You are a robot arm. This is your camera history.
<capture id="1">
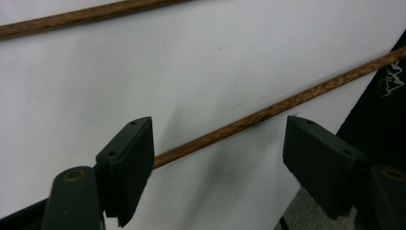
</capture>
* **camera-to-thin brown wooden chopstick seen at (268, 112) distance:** 111 mm
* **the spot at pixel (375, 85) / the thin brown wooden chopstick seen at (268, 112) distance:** 166 mm
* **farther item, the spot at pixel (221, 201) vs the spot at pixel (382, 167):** The spot at pixel (221, 201)
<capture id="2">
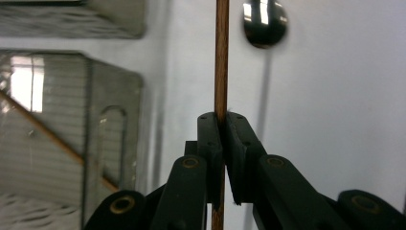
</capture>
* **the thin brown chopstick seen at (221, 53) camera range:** 81 mm
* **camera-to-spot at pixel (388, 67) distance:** 163 mm
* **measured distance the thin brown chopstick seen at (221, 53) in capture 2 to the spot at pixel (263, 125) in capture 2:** 118 mm
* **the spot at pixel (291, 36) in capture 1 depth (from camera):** 105 mm
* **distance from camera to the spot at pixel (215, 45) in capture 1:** 109 mm
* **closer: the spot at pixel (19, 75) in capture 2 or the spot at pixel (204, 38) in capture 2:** The spot at pixel (204, 38) in capture 2
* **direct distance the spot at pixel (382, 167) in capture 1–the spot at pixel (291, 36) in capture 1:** 73 mm
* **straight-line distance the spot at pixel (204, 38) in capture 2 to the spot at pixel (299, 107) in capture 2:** 105 mm
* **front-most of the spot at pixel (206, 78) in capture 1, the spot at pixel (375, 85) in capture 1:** The spot at pixel (206, 78) in capture 1
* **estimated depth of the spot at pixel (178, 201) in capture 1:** 123 mm
